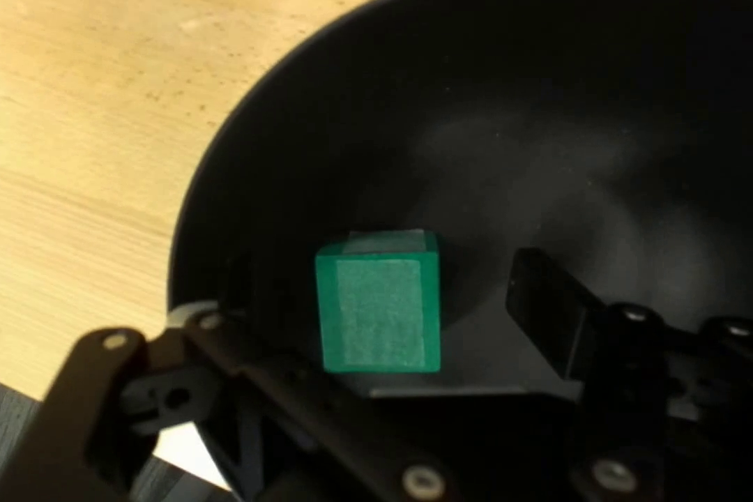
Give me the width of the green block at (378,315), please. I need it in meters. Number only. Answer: 0.037
